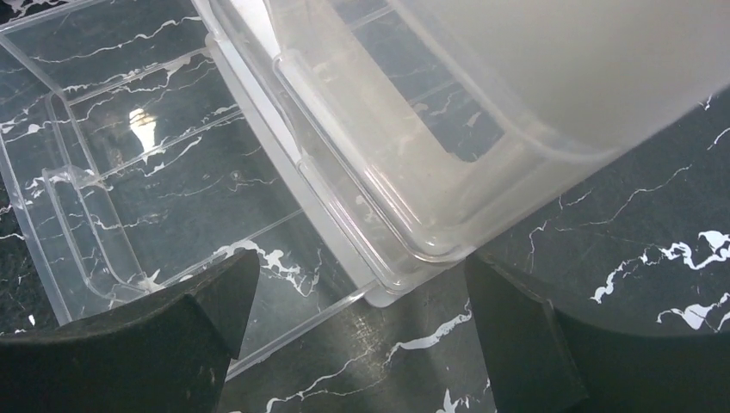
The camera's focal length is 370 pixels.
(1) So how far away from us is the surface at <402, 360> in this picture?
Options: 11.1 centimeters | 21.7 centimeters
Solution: 21.7 centimeters
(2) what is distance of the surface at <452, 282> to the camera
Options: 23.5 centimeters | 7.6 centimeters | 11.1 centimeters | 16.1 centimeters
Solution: 23.5 centimeters
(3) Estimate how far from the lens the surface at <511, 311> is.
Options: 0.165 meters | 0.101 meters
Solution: 0.101 meters
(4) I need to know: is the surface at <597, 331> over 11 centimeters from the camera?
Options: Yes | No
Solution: No
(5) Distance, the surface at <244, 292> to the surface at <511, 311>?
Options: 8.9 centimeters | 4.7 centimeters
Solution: 8.9 centimeters
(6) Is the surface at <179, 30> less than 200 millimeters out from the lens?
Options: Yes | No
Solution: No
